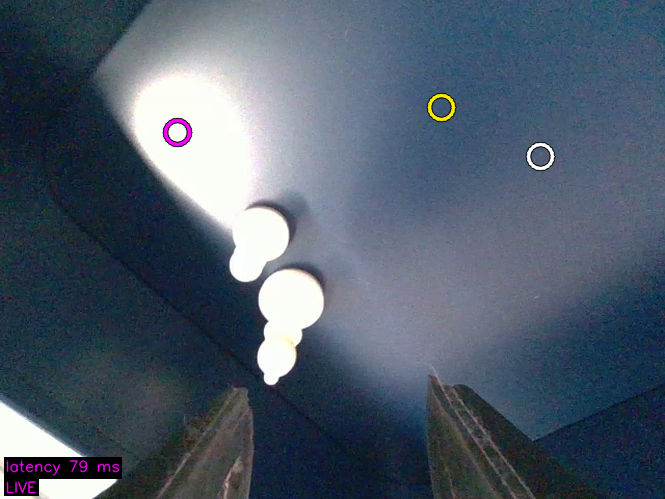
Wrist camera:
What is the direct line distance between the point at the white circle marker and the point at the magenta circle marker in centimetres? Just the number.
9.7
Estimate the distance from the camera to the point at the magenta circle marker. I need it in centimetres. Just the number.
12.1
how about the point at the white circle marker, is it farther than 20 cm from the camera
nope
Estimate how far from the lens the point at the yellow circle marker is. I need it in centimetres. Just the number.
11.2
